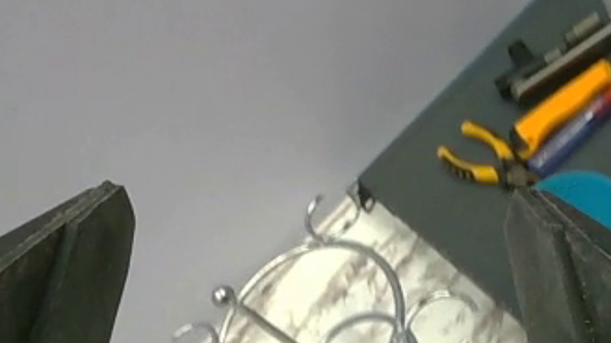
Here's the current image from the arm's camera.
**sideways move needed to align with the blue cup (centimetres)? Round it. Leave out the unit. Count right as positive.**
18

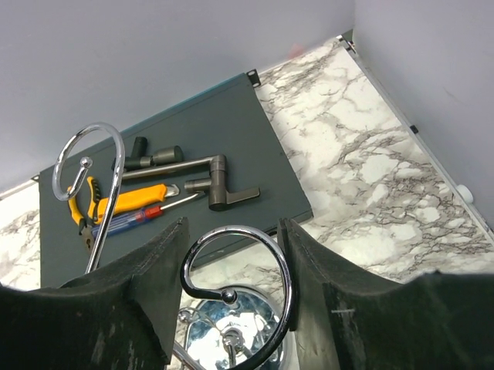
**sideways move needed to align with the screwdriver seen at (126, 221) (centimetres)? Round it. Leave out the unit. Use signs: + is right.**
-18

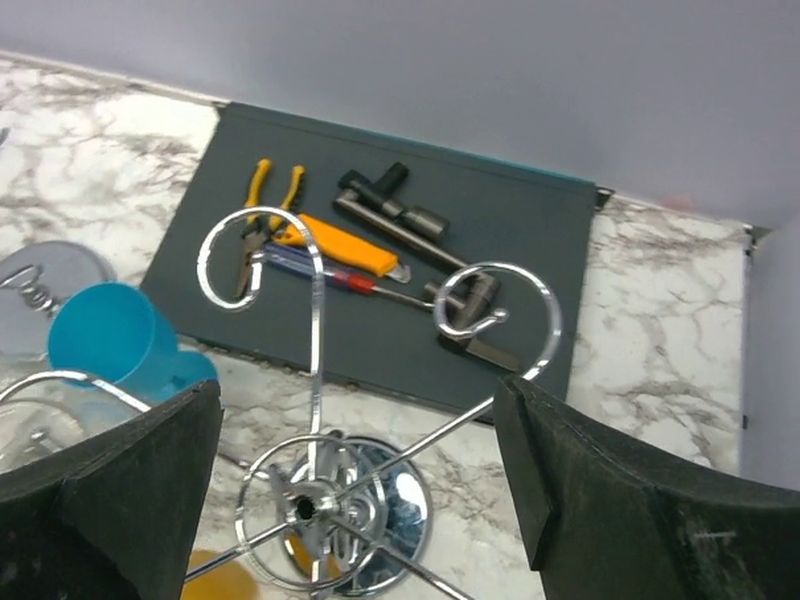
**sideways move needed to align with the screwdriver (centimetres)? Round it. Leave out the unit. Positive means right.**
-8

